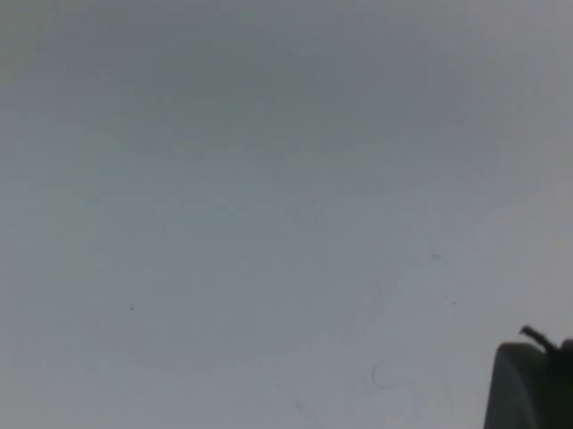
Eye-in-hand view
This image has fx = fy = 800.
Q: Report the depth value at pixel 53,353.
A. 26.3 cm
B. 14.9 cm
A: A. 26.3 cm
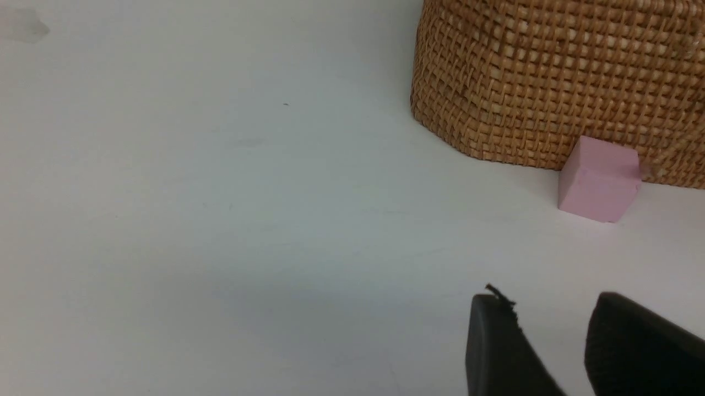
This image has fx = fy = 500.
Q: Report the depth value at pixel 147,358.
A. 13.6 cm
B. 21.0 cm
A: B. 21.0 cm
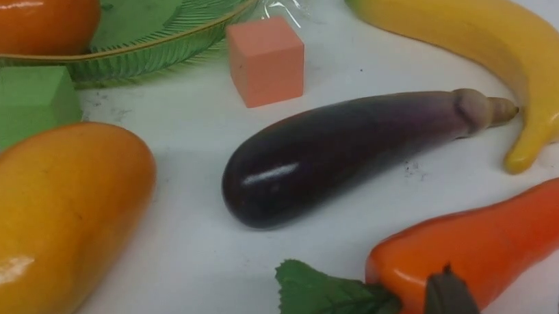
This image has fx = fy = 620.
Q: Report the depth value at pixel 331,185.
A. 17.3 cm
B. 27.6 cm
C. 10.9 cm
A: B. 27.6 cm
